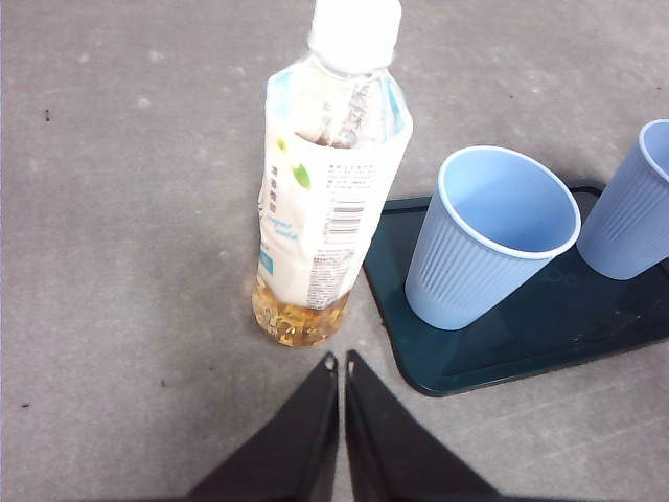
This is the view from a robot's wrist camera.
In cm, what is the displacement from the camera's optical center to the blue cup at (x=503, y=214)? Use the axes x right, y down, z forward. (10.6, -2.4, 31.4)
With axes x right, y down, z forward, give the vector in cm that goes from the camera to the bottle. (-0.2, -4.8, 17.3)
